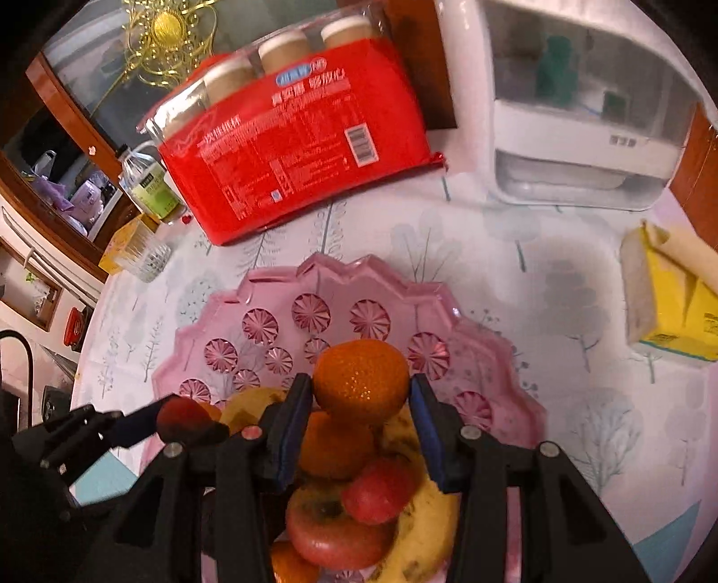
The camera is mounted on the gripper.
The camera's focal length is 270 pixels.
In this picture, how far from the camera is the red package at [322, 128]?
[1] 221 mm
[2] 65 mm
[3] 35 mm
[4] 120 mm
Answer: 1
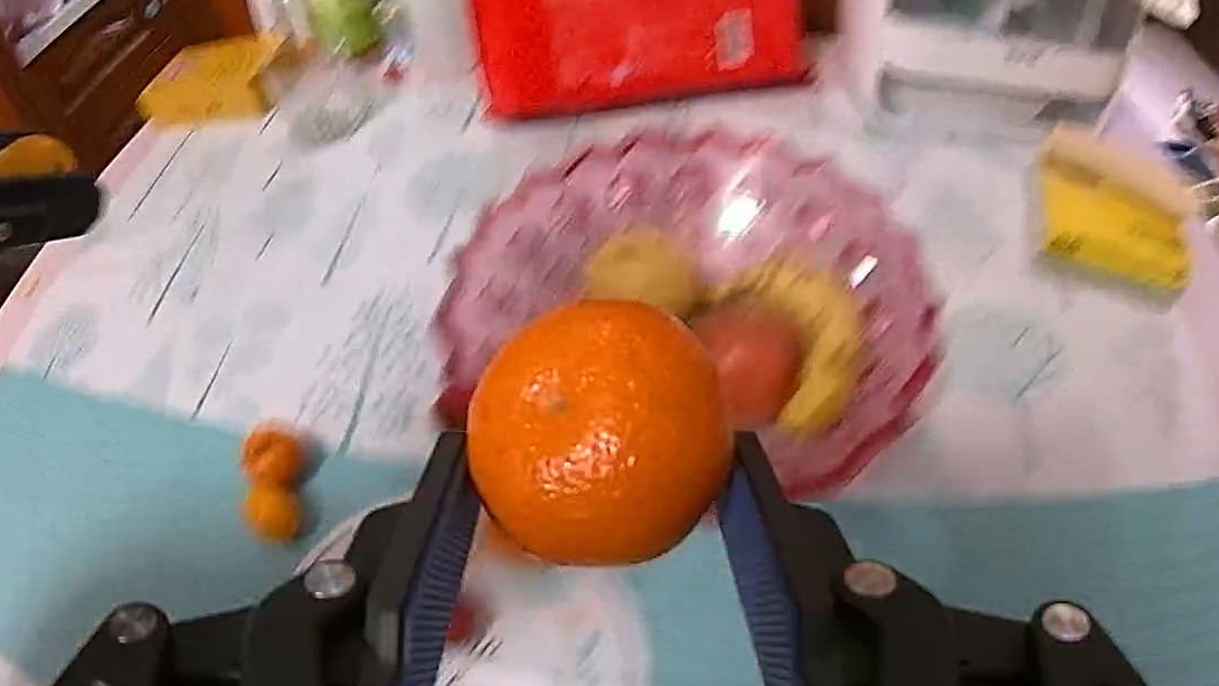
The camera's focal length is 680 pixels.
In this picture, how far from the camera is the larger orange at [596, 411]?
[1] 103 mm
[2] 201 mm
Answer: 1
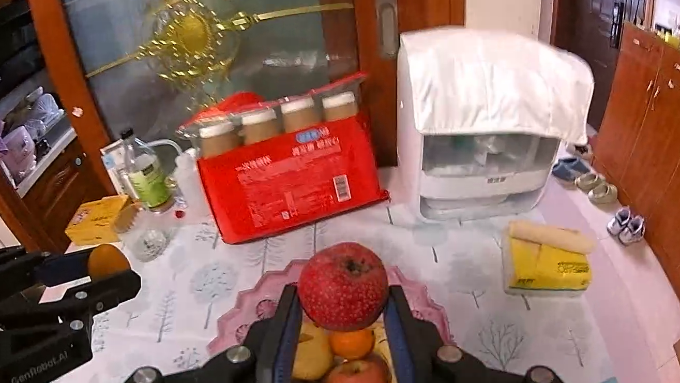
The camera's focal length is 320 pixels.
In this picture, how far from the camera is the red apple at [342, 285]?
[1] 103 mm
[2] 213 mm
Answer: 1
